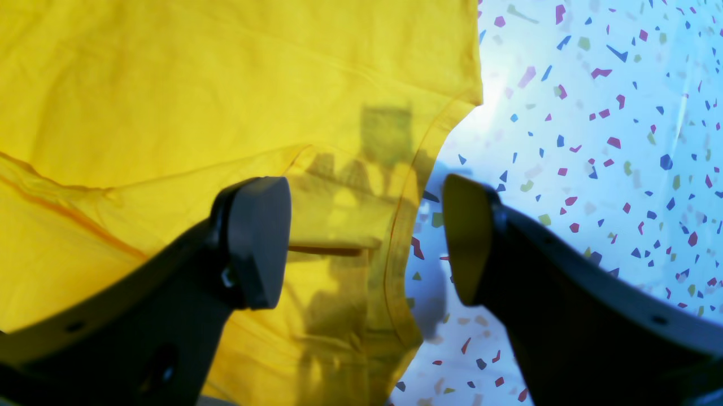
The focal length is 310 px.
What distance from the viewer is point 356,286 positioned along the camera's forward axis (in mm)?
238

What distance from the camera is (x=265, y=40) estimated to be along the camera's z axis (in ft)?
0.707

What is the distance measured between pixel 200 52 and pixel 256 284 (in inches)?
7.72

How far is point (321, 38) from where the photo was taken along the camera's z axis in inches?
8.66

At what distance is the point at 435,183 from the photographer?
244mm

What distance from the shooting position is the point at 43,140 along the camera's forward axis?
199mm

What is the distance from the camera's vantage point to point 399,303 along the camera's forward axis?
0.244 m

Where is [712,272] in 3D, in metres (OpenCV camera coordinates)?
(0.350, 0.069, 0.302)

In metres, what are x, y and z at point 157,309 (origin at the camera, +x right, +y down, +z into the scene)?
(-0.041, 0.021, 0.061)

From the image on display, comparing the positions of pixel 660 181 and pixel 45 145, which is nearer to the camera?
pixel 45 145

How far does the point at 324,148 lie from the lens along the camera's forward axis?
0.740 feet

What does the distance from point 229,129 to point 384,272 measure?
15.4 cm

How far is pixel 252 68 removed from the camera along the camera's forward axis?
8.48 inches

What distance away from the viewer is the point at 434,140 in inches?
9.49

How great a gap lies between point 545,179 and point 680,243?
0.543 ft

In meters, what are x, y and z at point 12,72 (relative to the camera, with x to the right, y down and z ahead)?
(-0.224, -0.084, 0.193)

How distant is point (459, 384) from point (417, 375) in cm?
3.7

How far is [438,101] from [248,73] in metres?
0.140

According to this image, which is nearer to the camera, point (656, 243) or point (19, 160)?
point (19, 160)

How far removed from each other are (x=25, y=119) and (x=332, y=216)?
21.0cm
